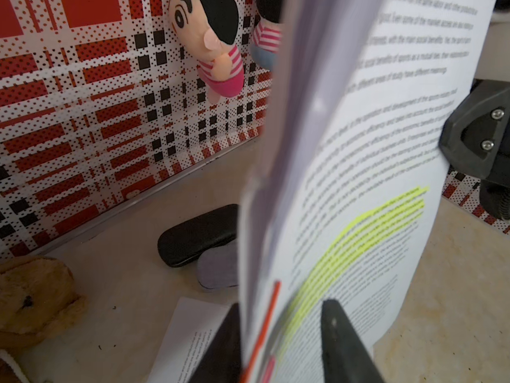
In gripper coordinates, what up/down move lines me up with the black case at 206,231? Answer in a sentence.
In the gripper frame, the vertical correction needed to align with the black case at 206,231 is 0.237 m down.

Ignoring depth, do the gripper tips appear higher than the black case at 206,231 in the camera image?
No.

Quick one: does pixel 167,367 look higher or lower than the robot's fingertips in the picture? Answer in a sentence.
In the picture, pixel 167,367 appears lower than the robot's fingertips.

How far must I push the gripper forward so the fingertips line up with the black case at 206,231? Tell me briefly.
The black case at 206,231: 0.315 m.

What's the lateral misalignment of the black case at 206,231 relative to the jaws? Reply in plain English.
0.134 m left to line up with the black case at 206,231.

